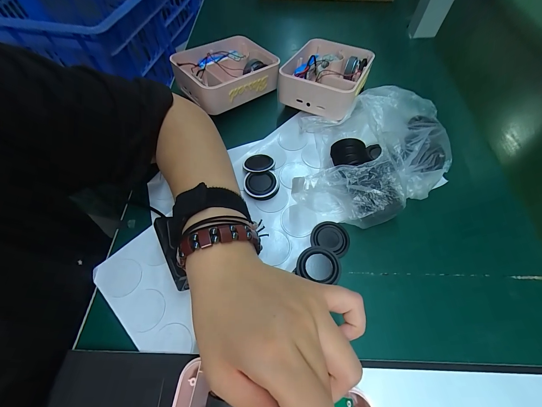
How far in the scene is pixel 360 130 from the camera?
29.1cm

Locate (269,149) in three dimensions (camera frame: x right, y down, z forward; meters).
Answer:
(-0.002, -0.069, 0.307)

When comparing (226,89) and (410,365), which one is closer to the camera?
(410,365)

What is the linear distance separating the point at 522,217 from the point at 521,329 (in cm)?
23.3

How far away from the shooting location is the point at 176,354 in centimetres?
20.9

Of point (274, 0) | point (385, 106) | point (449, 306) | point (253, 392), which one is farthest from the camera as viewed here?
point (274, 0)

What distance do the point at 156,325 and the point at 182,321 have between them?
0.023 metres

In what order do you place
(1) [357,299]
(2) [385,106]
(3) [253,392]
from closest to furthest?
(3) [253,392]
(1) [357,299]
(2) [385,106]

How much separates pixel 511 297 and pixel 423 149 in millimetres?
157

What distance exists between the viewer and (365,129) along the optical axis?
0.943 ft

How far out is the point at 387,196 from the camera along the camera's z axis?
22.4 cm

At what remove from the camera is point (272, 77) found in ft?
1.099

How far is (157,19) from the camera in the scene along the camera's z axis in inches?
18.53

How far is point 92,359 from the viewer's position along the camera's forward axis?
20.8 cm

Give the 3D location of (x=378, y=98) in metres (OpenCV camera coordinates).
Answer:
(0.122, -0.119, 0.274)

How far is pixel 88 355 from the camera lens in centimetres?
20.8

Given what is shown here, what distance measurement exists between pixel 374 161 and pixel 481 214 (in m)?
0.250

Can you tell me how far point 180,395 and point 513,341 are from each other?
0.265 meters

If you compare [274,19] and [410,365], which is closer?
[410,365]

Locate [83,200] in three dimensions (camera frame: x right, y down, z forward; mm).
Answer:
(-190, -3, 247)

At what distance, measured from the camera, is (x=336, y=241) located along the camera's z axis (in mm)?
248

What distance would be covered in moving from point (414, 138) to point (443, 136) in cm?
3.4

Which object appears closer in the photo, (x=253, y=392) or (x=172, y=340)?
(x=253, y=392)
